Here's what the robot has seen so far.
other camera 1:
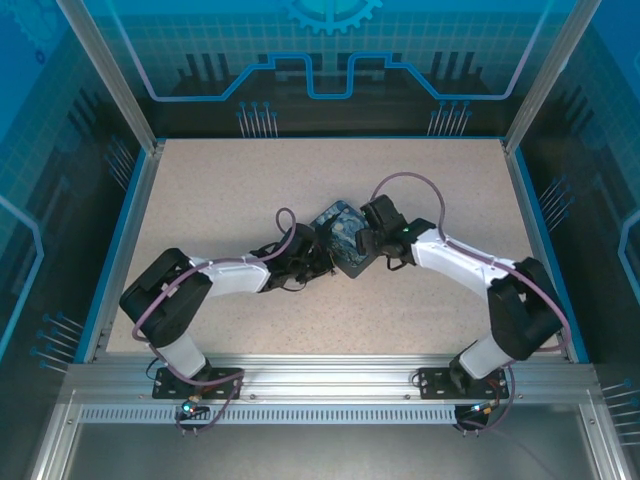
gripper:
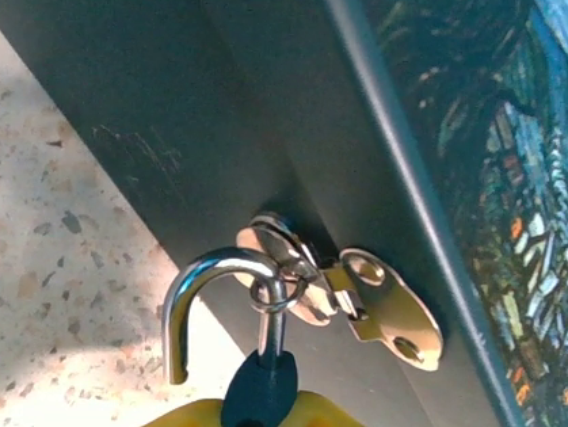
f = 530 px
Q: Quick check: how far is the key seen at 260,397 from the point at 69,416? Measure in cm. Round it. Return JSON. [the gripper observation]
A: {"answer_cm": 5}
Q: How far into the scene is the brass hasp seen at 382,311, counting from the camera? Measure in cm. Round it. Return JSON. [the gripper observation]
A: {"answer_cm": 8}
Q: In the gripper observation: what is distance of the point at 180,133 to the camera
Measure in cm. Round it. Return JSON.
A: {"answer_cm": 8}
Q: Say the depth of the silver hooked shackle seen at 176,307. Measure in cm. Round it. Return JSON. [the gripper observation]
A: {"answer_cm": 9}
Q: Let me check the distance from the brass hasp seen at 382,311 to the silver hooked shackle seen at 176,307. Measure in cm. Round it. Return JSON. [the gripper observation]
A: {"answer_cm": 3}
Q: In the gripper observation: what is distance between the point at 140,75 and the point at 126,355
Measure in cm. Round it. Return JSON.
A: {"answer_cm": 7}
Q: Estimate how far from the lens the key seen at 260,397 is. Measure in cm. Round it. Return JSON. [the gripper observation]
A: {"answer_cm": 9}
